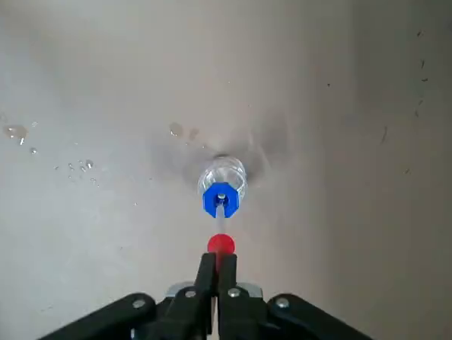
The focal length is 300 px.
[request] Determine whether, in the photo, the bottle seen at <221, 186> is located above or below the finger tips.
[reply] Above.
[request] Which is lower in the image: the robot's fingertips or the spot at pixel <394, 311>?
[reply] The spot at pixel <394, 311>.
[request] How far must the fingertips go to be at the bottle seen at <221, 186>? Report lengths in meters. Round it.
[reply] 0.14 meters.
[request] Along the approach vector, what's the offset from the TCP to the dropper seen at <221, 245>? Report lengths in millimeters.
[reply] 10 millimeters.
